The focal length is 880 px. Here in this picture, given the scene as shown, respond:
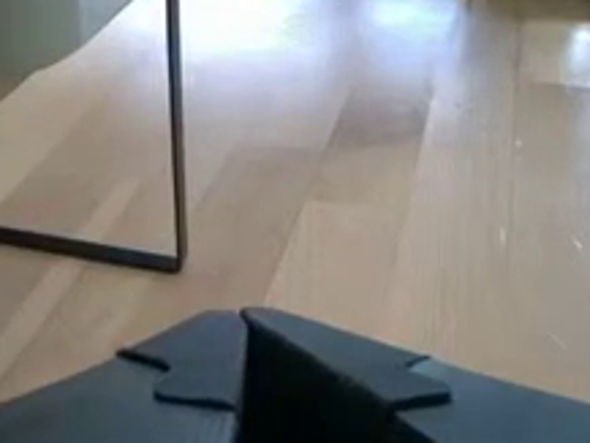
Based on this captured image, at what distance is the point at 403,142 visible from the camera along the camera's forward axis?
0.511 meters

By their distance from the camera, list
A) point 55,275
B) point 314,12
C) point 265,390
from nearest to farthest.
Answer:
point 265,390
point 55,275
point 314,12

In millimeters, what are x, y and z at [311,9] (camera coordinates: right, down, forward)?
(11, -169, 705)

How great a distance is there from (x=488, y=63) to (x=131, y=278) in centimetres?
33.1

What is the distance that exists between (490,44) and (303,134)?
0.658 feet

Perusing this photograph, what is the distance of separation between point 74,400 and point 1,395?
0.282 meters

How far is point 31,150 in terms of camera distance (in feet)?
1.611

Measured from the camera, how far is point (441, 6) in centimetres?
71.7

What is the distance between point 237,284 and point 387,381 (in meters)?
0.314

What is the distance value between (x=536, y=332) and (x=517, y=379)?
0.034 meters

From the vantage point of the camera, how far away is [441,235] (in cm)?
43.2

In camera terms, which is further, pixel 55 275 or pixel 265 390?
pixel 55 275

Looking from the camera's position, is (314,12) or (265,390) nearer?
(265,390)

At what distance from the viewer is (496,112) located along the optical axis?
21.71 inches

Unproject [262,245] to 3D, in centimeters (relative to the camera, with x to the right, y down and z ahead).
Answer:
(-1.7, 1.1, 41.4)

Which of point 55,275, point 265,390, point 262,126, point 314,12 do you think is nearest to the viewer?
point 265,390

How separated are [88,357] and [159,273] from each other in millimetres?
64

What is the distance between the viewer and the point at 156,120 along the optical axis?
0.526 meters

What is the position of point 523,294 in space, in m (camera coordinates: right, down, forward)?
(0.095, 0.031, 0.396)

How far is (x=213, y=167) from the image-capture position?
47.7 cm

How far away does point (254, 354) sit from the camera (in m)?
0.094

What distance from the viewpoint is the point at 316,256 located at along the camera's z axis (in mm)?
410
